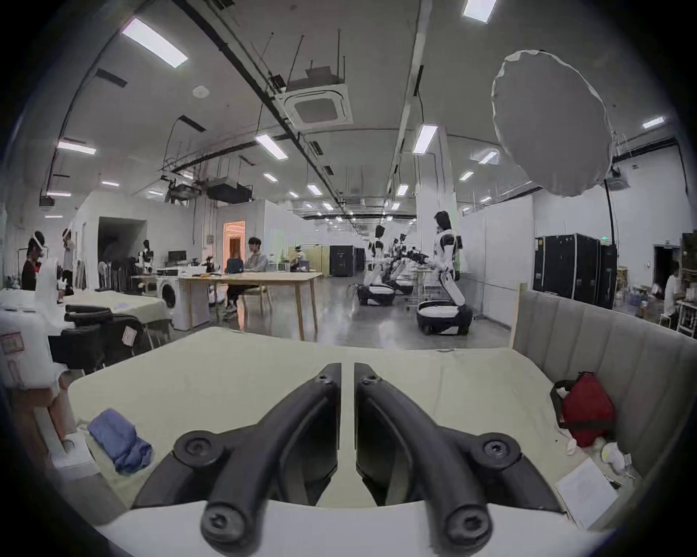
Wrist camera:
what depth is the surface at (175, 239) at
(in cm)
563.3 centimeters.
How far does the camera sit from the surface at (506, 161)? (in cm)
536.6 centimeters.
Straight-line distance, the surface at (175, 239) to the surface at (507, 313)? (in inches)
365.7 inches.
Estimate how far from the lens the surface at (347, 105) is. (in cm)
237.3 centimeters.
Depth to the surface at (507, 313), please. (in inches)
88.9 inches.
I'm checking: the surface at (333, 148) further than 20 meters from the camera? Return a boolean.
False
